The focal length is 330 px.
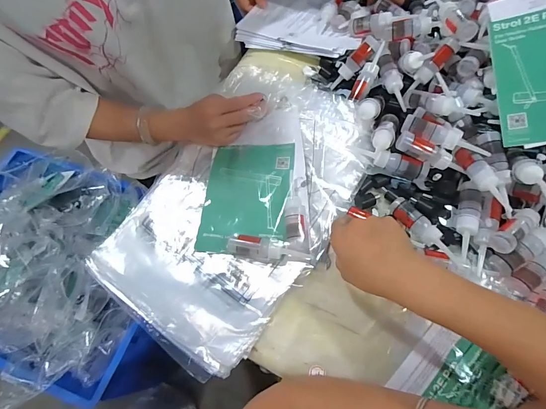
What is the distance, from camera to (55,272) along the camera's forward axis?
0.691 m

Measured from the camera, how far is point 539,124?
40.0 centimetres

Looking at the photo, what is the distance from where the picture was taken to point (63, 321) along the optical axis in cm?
71.0

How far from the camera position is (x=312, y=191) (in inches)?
18.24

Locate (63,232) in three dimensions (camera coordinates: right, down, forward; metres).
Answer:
(-0.535, 0.071, 0.837)

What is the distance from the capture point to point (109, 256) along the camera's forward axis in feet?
1.489

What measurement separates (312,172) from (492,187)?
22.4 centimetres

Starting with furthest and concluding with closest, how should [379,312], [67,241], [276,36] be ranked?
[67,241] → [276,36] → [379,312]

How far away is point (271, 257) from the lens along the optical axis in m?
0.421

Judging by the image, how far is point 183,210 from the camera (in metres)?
0.472

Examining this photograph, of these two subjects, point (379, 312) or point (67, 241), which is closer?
point (379, 312)

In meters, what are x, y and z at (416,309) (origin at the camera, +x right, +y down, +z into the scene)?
(0.127, 0.093, 0.289)

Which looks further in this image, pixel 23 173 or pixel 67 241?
pixel 67 241

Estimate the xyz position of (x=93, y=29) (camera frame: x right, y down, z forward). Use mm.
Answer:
(-246, -240, 448)

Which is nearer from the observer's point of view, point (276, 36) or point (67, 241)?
point (276, 36)

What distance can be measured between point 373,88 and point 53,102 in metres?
0.474

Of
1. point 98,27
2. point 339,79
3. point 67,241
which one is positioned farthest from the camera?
point 67,241

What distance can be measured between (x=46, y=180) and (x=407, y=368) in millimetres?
972

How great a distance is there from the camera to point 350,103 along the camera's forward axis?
1.642 feet

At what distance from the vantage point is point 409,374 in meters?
0.380

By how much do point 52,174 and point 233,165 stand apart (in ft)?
2.296

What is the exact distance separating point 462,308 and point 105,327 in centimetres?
74.9

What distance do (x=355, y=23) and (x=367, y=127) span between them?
0.212 meters
